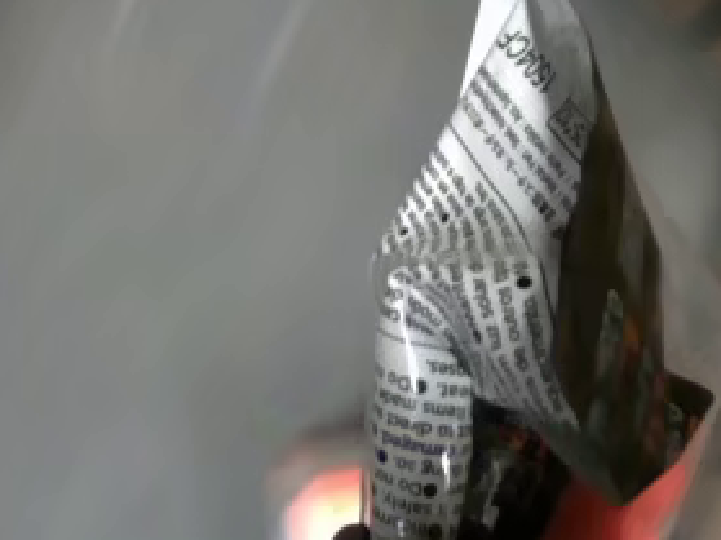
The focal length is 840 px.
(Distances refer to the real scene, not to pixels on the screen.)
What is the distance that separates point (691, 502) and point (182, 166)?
151 mm

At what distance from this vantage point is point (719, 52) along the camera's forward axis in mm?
227

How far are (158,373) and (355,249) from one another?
5.8 centimetres

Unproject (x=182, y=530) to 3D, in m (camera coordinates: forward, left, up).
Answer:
(0.211, 0.044, -0.065)

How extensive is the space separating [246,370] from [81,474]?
0.150 feet

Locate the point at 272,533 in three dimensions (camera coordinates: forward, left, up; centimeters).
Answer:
(21.5, 2.2, -6.7)

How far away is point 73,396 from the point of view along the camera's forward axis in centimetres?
20.5

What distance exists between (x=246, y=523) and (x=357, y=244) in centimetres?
7.6

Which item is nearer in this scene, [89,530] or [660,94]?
[89,530]

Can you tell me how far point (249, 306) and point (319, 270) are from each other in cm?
2.0

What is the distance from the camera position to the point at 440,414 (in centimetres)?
7.9

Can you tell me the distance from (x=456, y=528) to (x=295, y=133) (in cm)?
15.1

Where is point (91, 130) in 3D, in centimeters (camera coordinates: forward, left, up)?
(20.5, 6.4, 3.3)

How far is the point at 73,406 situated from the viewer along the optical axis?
0.673 feet

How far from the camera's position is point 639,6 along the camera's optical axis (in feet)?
0.744

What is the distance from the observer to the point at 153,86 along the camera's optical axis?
208 millimetres

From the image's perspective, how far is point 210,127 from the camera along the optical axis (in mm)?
211

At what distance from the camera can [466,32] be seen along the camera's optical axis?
0.738 feet

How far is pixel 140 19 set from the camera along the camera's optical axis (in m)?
0.207
